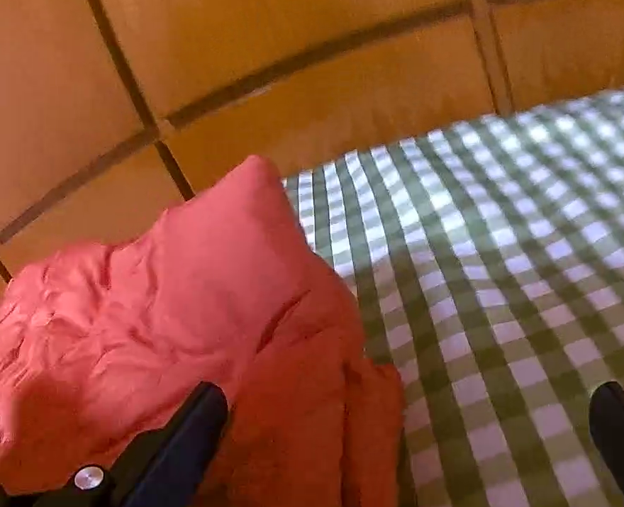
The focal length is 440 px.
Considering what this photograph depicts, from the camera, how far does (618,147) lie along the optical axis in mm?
309

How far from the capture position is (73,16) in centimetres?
40.0

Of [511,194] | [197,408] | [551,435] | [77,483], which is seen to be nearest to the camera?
[77,483]

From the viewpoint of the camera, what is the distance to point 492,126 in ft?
1.327

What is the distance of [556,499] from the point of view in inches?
5.25

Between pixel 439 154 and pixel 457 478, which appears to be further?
pixel 439 154

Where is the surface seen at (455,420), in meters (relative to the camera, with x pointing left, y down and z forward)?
(-0.066, 0.079, 0.186)

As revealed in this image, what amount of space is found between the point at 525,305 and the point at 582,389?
0.069 m

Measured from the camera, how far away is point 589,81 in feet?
1.404

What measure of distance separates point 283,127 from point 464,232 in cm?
26.8

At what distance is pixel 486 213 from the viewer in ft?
1.016

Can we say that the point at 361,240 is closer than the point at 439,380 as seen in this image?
No

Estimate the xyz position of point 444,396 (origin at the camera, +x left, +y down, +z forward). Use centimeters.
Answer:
(-6.4, 7.1, 20.0)

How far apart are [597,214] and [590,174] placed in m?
0.057

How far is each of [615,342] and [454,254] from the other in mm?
133

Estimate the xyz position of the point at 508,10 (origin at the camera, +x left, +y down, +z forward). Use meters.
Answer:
(-0.203, -0.274, 0.391)

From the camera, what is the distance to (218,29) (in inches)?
16.53

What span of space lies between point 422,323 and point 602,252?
5.03 inches

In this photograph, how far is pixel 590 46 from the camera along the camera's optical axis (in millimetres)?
402

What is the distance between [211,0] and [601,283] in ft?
1.458

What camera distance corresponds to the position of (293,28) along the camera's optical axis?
421 mm

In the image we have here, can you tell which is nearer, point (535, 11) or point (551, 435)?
point (551, 435)

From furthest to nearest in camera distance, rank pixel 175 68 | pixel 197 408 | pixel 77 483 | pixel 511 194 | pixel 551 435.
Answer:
pixel 175 68 → pixel 511 194 → pixel 551 435 → pixel 197 408 → pixel 77 483
